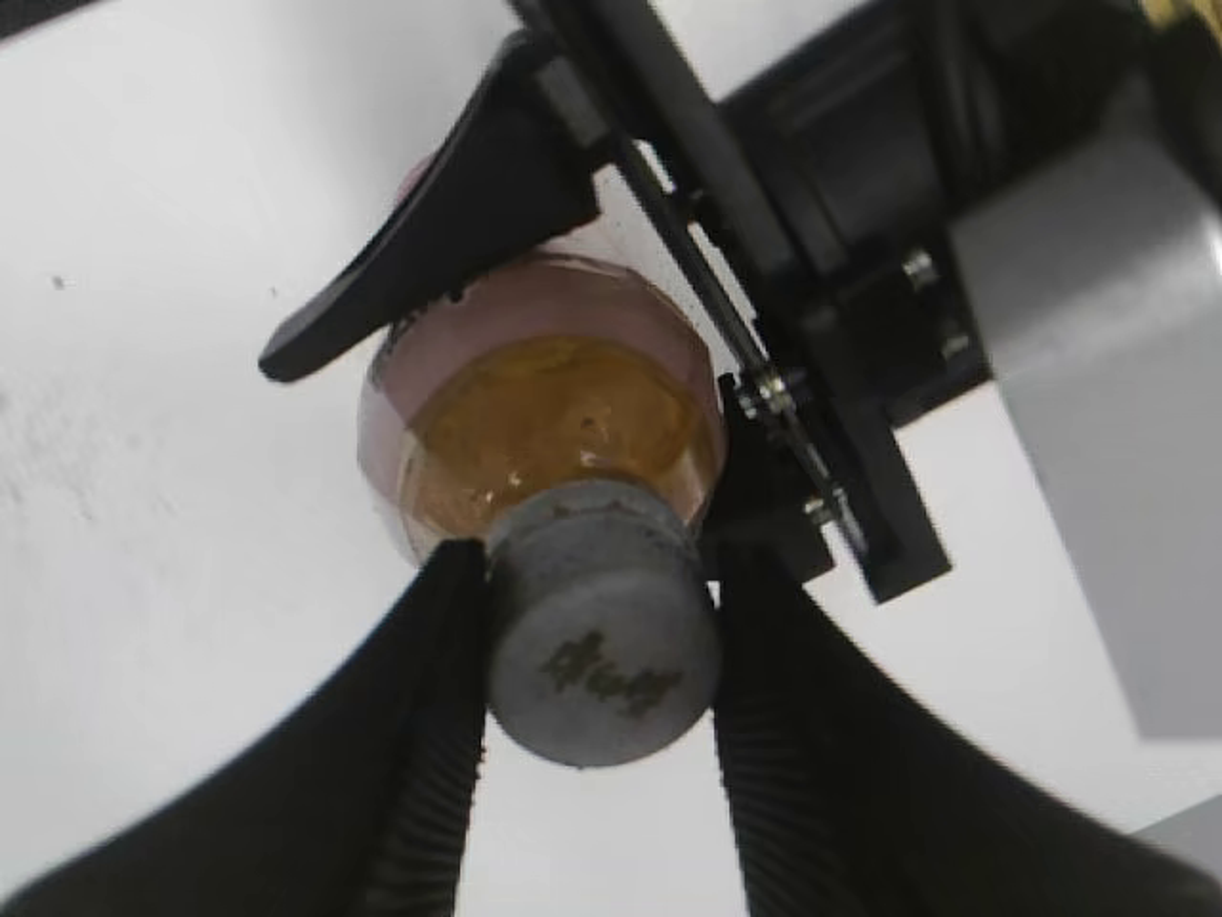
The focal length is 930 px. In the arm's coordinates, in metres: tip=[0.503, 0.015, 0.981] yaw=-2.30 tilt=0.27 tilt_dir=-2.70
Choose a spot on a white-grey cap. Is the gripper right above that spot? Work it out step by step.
White-grey cap: at (604, 669)
Spot straight below the gripper: (606, 620)
Gap right in the image ≈ -0.005 m
Gap up in the image ≈ 0.008 m, ignoring height (the point only appears below the landing spot because of the viewpoint)
Image right, in the arm's axes = (cos(yaw), sin(yaw)) = (cos(-2.30), sin(-2.30)) = (-0.666, -0.746)
Image up, in the arm's axes = (-sin(yaw), cos(yaw)) = (0.746, -0.666)
Move = gap right · image right + gap up · image up = -0.005 · (-0.666, -0.746) + 0.008 · (0.746, -0.666) = (0.009, -0.002) m
New position = tip + move = (0.503, 0.015) + (0.009, -0.002) = (0.512, 0.013) m
Distance to move = √(0.009² + (-0.002)²) = 0.009 m
Lined up (within 0.02 m)? 0.009 < 0.02, so yes
